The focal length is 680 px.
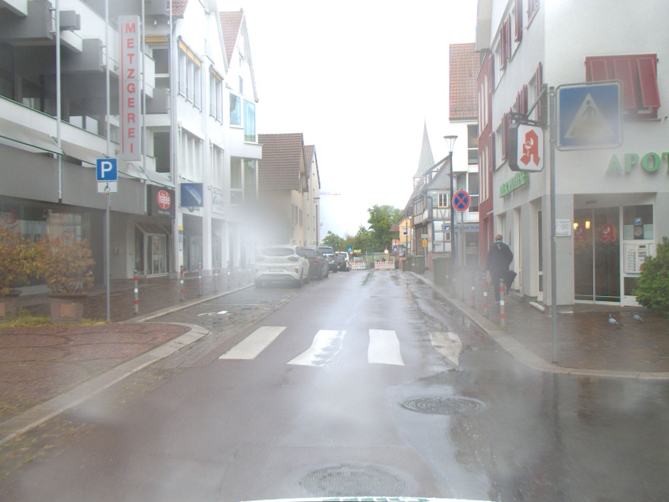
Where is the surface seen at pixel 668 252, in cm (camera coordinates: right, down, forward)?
(649, 2, 1305)

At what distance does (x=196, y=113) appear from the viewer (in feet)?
108

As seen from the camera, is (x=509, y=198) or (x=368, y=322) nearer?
(x=368, y=322)

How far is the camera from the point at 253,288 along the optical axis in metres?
24.7

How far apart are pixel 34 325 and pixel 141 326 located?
1918 millimetres

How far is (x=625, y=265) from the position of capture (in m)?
14.7

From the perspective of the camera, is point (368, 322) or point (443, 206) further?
point (443, 206)

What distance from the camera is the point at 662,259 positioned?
1323 centimetres

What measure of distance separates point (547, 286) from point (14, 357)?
10.4 m

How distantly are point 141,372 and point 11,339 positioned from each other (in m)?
3.72

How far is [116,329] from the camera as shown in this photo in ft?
39.9

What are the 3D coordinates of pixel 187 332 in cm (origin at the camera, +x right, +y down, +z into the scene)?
(-251, 133, 1159)

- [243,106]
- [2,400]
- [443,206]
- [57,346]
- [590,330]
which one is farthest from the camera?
[443,206]

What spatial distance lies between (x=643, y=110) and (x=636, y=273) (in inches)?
129

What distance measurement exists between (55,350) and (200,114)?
25238mm

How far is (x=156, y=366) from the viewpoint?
8748mm

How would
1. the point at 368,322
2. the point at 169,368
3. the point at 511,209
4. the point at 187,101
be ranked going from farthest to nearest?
the point at 187,101 > the point at 511,209 > the point at 368,322 > the point at 169,368

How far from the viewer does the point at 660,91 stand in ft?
45.0

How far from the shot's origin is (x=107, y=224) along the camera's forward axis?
2574cm

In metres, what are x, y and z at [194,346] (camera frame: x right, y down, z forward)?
(-2.14, 1.39, 10.35)

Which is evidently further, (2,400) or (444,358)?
(444,358)

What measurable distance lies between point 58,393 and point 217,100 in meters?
31.5

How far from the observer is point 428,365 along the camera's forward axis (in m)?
8.94
